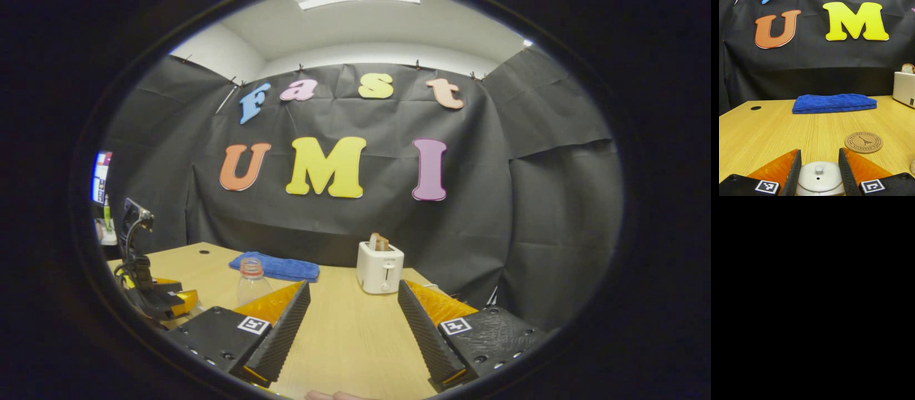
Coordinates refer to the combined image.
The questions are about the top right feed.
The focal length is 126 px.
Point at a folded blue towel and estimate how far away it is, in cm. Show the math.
Pixel: (834, 103)
Endpoints: (793, 104), (877, 102)
Apparent size = sqrt((877 - 793)^2 + (104 - 102)^2) = 84 px
Real size: about 32.6 cm
Distance from the camera = focal length * real size / apparent size = 126 * 32.6 / 84 = 48.9 cm
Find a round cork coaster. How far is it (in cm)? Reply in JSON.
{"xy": [864, 142], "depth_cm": 25.4}
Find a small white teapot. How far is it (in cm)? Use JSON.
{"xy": [821, 183], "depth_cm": 7.9}
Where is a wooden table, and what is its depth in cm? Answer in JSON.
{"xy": [743, 136], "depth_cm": 28.9}
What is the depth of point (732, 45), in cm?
61.0
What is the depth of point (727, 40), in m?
0.601
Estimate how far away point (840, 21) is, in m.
0.537
